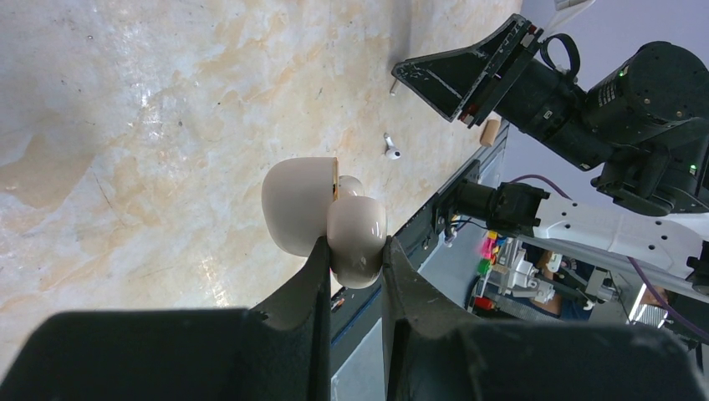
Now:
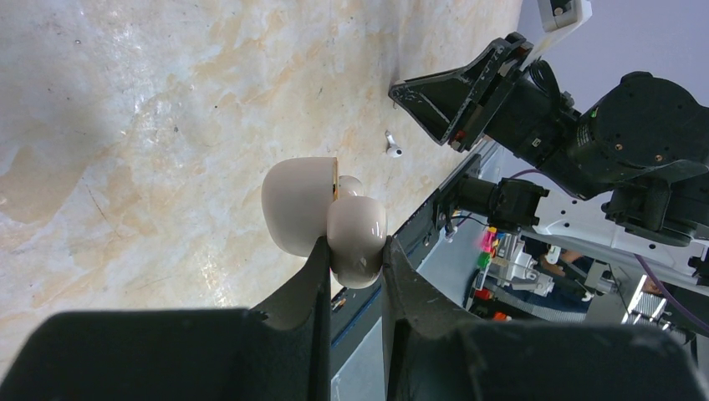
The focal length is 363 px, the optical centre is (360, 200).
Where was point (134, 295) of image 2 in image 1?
[136, 283]
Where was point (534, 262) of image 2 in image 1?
[535, 270]
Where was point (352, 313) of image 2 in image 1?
[350, 314]
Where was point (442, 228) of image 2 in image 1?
[442, 232]
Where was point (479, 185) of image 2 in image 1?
[478, 190]
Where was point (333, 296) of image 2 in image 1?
[332, 295]
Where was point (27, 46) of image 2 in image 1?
[43, 40]
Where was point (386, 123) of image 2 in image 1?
[385, 125]
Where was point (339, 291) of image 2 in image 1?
[337, 291]
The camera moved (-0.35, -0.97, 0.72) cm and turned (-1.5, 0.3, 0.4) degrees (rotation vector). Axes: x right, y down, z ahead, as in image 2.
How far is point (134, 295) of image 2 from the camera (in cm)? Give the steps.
Match in image 1: (136, 283)
Lens distortion: small
Without the rotation = (136, 283) rotated by (1.5, -0.3, -0.4) degrees = (135, 275)
Disparity in y = 275 - 295 = -20 px
Pixels from centre = 275 - 200 = 75 px
Depth = (focal length * move down - pixels from centre * move ahead) / disparity = (363 * (-0.97) - 75 * 0.72) / (-20) = (-352.11 - 54) / (-20) = -406.11 / (-20) = 20.3 cm
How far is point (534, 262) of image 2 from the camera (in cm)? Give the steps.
Match in image 1: (535, 270)
Lens distortion: small
Without the rotation = (535, 270) rotated by (1.5, -0.3, -0.4) degrees = (532, 259)
Disparity in y = 259 - 262 = -3 px, too small to triangulate
Estimated depth ~ 130.2 cm
